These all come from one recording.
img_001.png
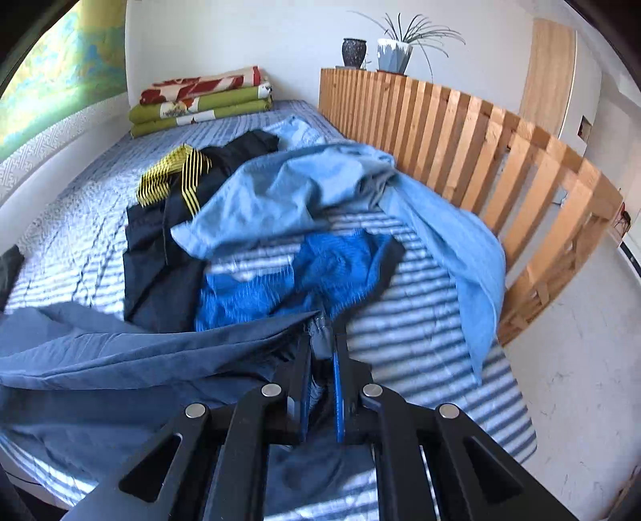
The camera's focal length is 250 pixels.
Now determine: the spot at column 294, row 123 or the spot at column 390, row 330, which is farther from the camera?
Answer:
the spot at column 294, row 123
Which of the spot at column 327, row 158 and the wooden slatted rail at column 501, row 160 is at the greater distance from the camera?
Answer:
the spot at column 327, row 158
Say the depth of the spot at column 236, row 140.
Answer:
47.2 cm
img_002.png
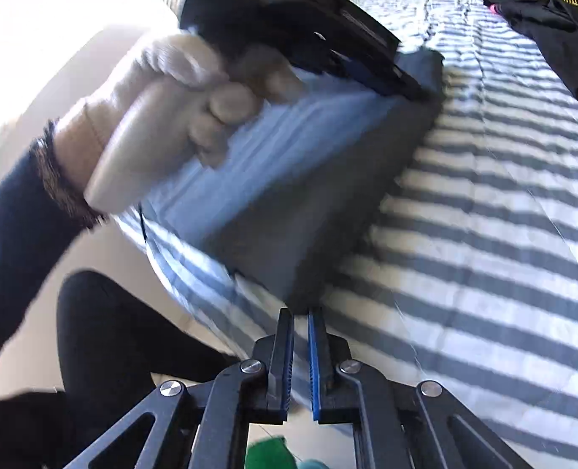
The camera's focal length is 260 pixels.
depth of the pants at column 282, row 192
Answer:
16.2 cm
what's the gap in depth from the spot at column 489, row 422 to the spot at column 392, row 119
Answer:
9.4 cm
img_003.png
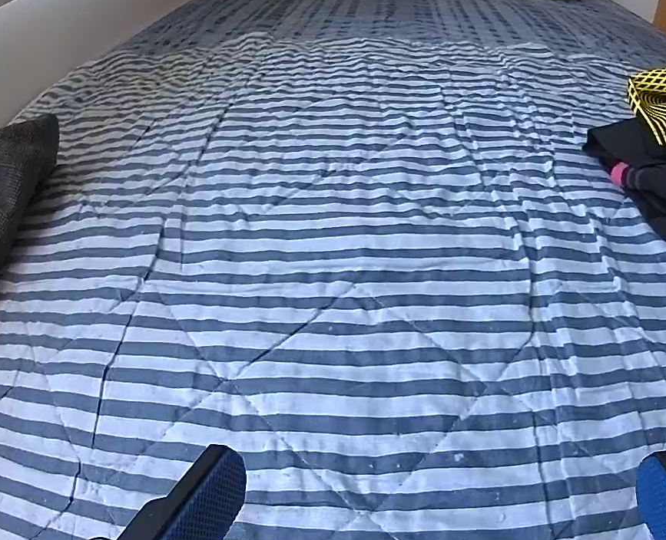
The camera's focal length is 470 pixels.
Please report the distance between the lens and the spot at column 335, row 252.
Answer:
33.4 cm
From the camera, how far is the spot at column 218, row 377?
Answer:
27.0 cm
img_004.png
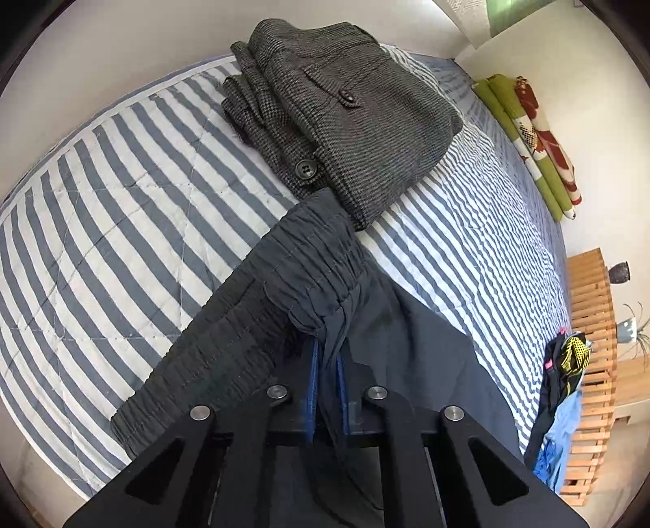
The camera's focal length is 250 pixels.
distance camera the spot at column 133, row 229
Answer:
15.0 cm
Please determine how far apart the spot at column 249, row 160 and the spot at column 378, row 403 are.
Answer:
21.8 cm
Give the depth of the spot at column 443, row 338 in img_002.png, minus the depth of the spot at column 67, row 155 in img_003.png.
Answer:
-40.2 cm
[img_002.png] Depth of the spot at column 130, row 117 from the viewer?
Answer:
10.5 cm
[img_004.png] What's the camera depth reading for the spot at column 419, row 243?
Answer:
27.3 cm
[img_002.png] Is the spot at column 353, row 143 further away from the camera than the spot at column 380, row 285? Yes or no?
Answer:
yes
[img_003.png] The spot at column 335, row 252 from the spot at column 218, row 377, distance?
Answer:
12.0 cm
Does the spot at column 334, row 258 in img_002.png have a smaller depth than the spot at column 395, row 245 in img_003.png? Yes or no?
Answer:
yes
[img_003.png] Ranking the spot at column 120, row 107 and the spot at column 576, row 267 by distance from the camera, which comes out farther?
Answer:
the spot at column 120, row 107
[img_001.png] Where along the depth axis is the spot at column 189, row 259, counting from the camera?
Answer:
32.1 cm
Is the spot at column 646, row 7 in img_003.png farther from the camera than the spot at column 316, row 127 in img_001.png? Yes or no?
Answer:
yes
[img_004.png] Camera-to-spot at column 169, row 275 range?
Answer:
15.8 cm
